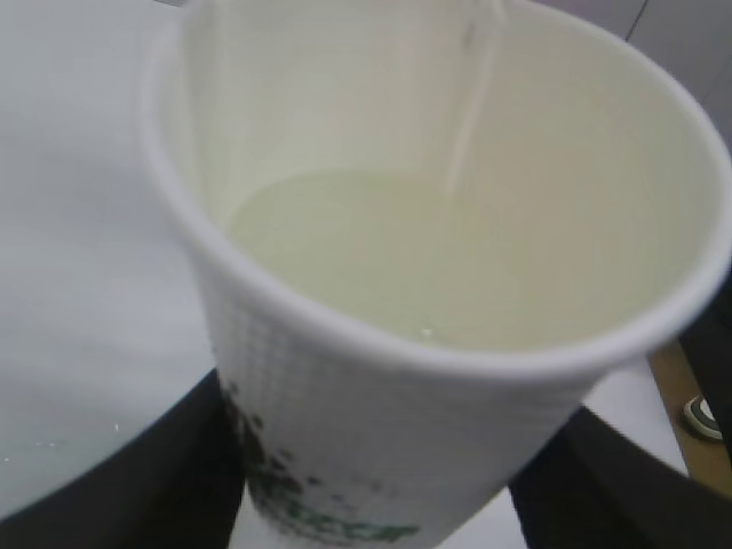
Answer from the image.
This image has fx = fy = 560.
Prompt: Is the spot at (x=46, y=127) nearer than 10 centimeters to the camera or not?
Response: Nope

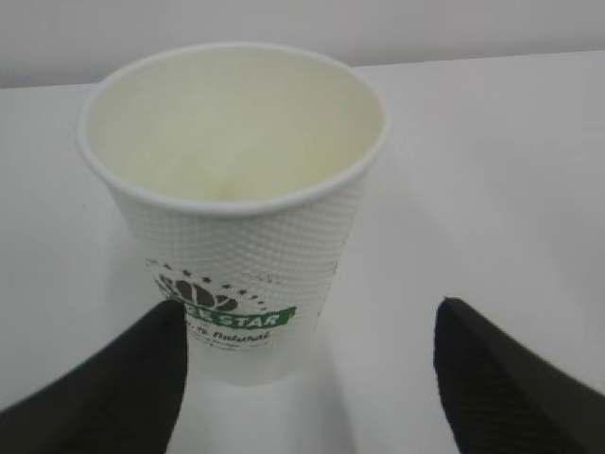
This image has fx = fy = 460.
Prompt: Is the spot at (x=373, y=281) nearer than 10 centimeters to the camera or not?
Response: Nope

